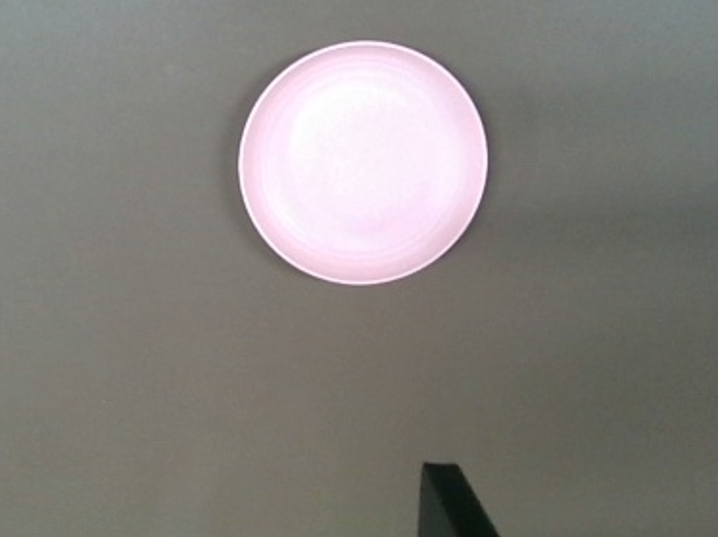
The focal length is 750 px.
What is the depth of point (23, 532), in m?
0.735
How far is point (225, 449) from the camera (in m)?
0.697
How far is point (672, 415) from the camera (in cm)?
66.1
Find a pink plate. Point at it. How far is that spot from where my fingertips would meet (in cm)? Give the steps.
Where the fingertips would meet: pixel (203, 506), depth ~ 16.4 cm
Pink plate: pixel (365, 140), depth ~ 61.4 cm
Ahead = object depth - fingertip depth = 61.4 - 16.4 = 45.0 cm
Right of the fingertips ~ 10.6 cm
Down from the fingertips ~ -13.2 cm
Total distance = sqrt(ahead**2 + right**2 + down**2) = sqrt(45.0**2 + 10.6**2 + (-13.2)**2) = 48.1 cm
